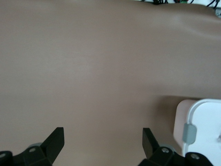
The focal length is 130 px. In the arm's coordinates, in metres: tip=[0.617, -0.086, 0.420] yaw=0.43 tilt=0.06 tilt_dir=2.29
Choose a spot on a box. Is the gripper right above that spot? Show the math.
Box: pixel (203, 128)
Where the gripper would land: (111, 95)
Offset right in the picture ~ 0.304 m
Offset up in the picture ~ -0.095 m
Picture right, in the arm's axes = (cos(yaw), sin(yaw)) = (cos(0.43), sin(0.43)) = (0.909, 0.417)
Picture up, in the arm's axes = (-sin(yaw), cos(yaw)) = (-0.417, 0.909)
Move = offset right * picture right + offset up * picture up = 0.304 * (0.909, 0.417) + (-0.095) * (-0.417, 0.909) = (0.316, 0.040) m
Goal = tip + move = (0.617, -0.086) + (0.316, 0.040) = (0.933, -0.046) m
Distance to move = sqrt(0.316**2 + 0.040**2) = 0.319 m
Lined up (within 0.02 m)? 0.319 >= 0.02, so no
